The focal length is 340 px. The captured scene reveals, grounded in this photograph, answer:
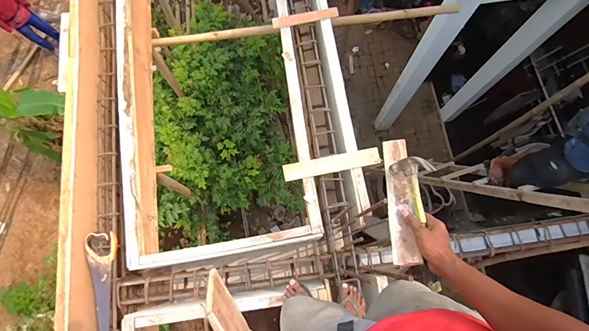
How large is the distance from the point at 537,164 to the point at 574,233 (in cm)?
36.8

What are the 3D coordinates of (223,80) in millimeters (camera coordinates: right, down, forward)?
(-593, -708, 2799)

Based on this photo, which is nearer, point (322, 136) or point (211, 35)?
point (322, 136)

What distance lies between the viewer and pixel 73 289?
1.338 m

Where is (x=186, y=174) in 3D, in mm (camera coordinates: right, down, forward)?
(-805, 64, 2501)

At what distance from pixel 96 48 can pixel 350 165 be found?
1446mm

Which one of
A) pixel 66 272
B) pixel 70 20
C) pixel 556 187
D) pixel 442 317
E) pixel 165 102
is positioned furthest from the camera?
pixel 165 102

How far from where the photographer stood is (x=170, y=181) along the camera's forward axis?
2.278 metres

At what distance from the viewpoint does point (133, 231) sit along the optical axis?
146.0cm

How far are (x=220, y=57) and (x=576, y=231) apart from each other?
2591 mm

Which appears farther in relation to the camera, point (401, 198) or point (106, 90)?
point (106, 90)

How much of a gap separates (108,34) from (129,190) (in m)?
0.910

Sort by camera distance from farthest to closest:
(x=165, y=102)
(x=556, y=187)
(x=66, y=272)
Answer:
(x=165, y=102)
(x=556, y=187)
(x=66, y=272)

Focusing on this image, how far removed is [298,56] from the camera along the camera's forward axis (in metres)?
1.757

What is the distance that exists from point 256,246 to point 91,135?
3.158ft

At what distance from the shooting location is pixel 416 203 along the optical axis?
0.732 metres

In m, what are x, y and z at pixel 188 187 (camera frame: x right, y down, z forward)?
(-0.839, 0.173, 2.653)

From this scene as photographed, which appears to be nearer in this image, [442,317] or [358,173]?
[442,317]

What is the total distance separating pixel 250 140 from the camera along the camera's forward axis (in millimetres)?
2859

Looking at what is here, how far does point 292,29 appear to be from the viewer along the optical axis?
1.778 metres

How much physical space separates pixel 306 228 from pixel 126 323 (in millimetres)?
802

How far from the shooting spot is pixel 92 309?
1.374 metres

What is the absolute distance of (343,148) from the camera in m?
1.545
